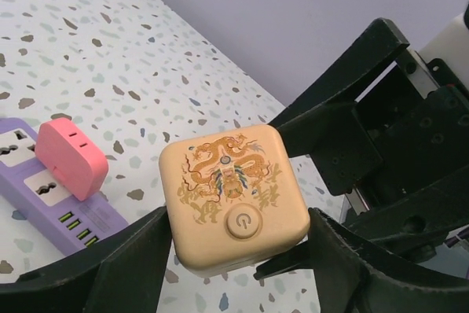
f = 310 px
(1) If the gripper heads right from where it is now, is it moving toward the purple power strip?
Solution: no
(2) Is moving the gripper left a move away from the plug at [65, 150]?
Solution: no
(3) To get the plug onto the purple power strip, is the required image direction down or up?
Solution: down
